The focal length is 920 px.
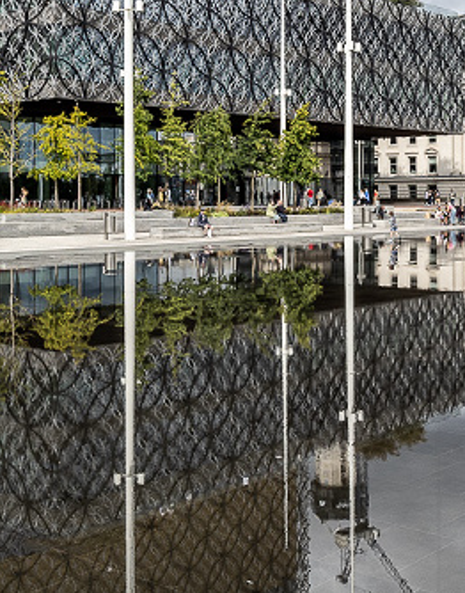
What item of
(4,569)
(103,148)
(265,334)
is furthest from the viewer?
(103,148)

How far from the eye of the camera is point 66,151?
167 feet

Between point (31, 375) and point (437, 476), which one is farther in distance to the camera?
point (31, 375)

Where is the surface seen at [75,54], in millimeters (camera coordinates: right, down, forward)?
(-10229, -15776, 58385)

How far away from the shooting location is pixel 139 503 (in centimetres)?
722

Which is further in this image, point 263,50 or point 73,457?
point 263,50

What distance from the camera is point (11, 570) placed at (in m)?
5.99

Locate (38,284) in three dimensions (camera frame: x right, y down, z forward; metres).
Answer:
(-5.00, -0.30, 23.47)

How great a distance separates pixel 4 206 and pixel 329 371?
1529 inches

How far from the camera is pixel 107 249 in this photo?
3653cm

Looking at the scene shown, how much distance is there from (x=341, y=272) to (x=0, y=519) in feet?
72.4

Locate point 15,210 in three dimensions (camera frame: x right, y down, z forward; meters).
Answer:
(-11.38, -4.49, 47.33)

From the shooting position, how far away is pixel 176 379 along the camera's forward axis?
11738 mm

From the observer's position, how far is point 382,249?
41.8 meters

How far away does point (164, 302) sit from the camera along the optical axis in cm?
1961

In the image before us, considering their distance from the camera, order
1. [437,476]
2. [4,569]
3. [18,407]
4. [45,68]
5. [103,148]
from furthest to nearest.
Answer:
[103,148] → [45,68] → [18,407] → [437,476] → [4,569]

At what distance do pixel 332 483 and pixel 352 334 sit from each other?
7885mm

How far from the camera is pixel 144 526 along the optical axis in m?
6.76

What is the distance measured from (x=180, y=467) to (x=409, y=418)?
123 inches

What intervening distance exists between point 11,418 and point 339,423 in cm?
346

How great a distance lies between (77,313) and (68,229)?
2963 cm

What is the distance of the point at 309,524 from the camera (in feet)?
22.6

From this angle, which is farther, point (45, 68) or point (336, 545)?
point (45, 68)
